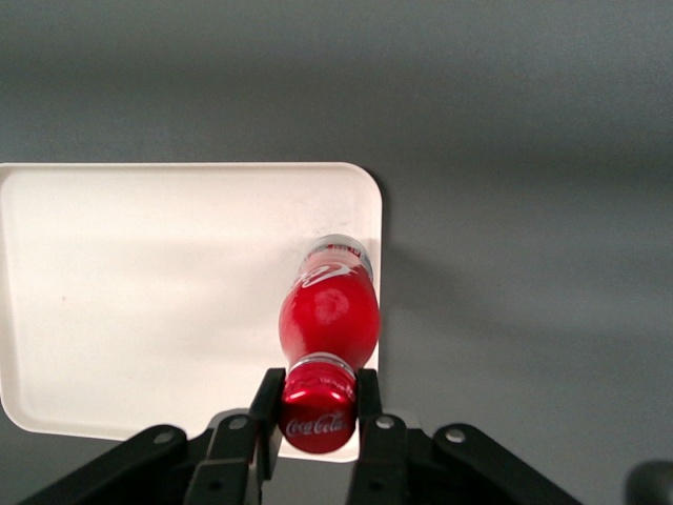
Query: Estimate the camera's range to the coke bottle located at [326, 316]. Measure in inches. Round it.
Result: 7
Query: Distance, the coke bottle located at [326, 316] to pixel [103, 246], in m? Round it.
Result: 0.30
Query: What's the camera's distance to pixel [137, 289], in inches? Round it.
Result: 15
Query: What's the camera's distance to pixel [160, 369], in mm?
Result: 387
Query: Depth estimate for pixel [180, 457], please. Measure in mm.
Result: 102
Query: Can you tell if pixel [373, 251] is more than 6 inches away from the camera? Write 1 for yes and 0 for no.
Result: 1
